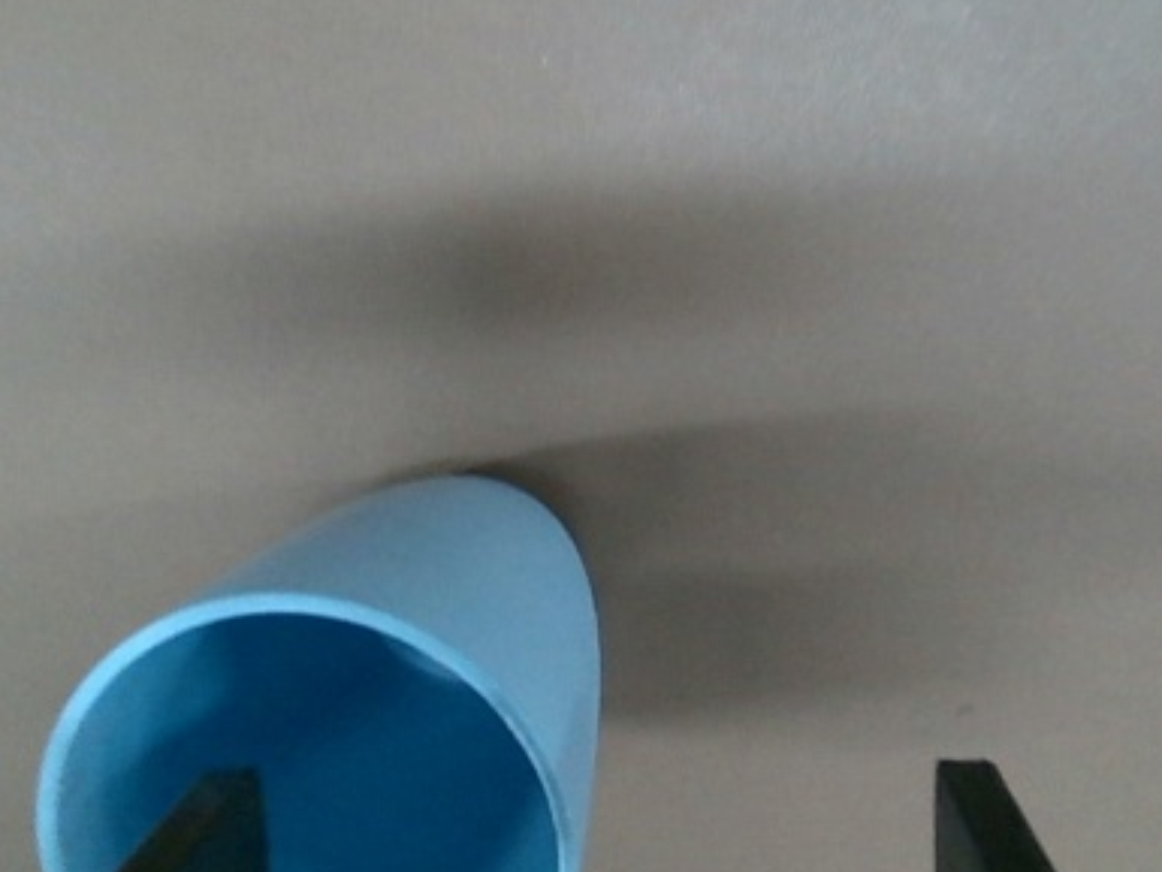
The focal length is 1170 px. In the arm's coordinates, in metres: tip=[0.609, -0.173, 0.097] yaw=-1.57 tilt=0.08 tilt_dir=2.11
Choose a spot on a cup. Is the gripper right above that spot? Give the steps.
Cup: pixel (354, 782)
Going straight down, the gripper lands at: (658, 550)
Error right in the image ≈ -0.060 m
Error up in the image ≈ -0.037 m
Image right, in the arm's axes = (cos(yaw), sin(yaw)) = (cos(-1.57), sin(-1.57)) = (0.001, -1.000)
Image up, in the arm's axes = (-sin(yaw), cos(yaw)) = (1.000, 0.001)
Move = error right × image right + error up × image up = -0.060 × (0.001, -1.000) + (-0.037) × (1.000, 0.001) = (-0.037, 0.060) m
Goal = tip + move = (0.609, -0.173) + (-0.037, 0.060) = (0.572, -0.113) m
Length of the move = √((-0.037)² + 0.060²) = 0.070 m
Lined up (within 0.02 m)? 0.070 ≥ 0.02, so no
